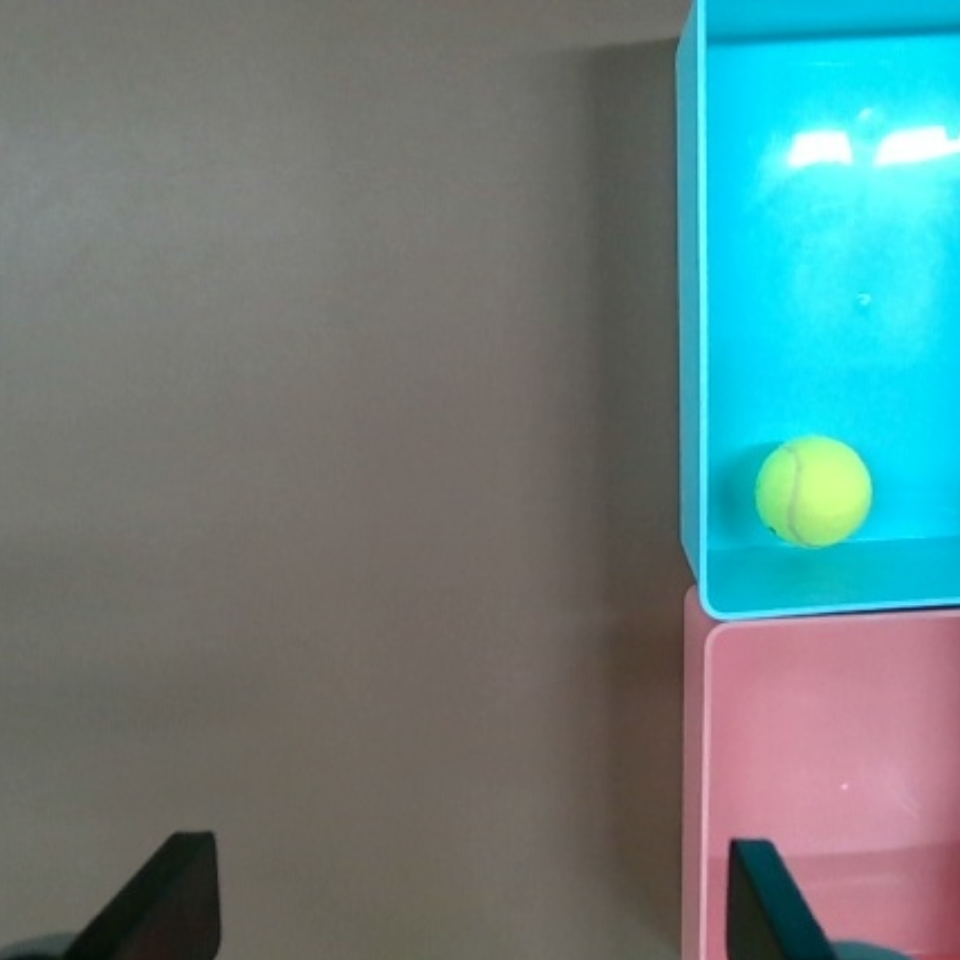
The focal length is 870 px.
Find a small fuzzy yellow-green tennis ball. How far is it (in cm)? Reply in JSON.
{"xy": [813, 483], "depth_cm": 48.9}
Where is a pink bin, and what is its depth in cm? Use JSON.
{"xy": [922, 757], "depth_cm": 60.1}
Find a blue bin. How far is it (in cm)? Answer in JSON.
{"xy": [938, 189], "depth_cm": 50.7}
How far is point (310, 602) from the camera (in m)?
0.558
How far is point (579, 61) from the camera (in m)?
0.482
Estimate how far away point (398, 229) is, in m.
0.501
